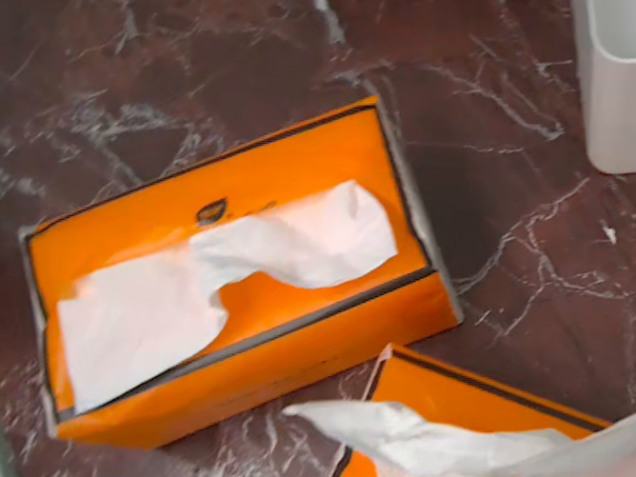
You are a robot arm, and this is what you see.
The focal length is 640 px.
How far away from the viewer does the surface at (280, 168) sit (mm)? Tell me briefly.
Seen from the camera, the surface at (280, 168) lies at a depth of 290 mm.
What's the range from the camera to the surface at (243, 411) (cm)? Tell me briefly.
Measured from the camera, the surface at (243, 411) is 32.4 cm away.
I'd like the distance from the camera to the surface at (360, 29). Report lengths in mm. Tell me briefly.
The camera is separated from the surface at (360, 29) by 415 mm.
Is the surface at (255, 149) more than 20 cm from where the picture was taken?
yes
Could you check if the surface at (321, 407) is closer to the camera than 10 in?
yes
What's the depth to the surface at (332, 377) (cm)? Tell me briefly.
The distance between the lens and the surface at (332, 377) is 33.0 cm.
